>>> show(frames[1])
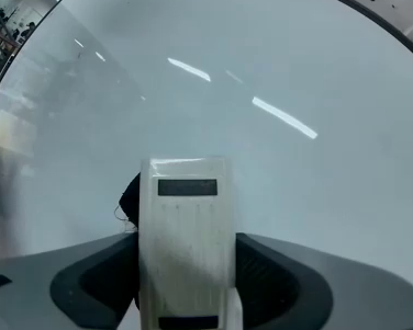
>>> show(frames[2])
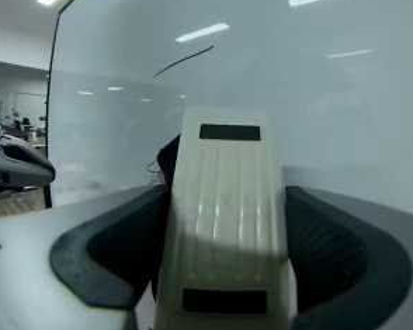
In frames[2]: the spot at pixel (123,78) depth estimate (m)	0.334
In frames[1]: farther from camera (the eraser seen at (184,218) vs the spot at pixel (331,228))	spot at pixel (331,228)
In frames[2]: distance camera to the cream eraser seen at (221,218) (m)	0.098
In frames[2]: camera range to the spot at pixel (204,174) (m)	0.100
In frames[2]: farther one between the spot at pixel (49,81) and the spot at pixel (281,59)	spot at pixel (49,81)
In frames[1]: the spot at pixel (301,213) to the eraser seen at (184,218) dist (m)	0.093
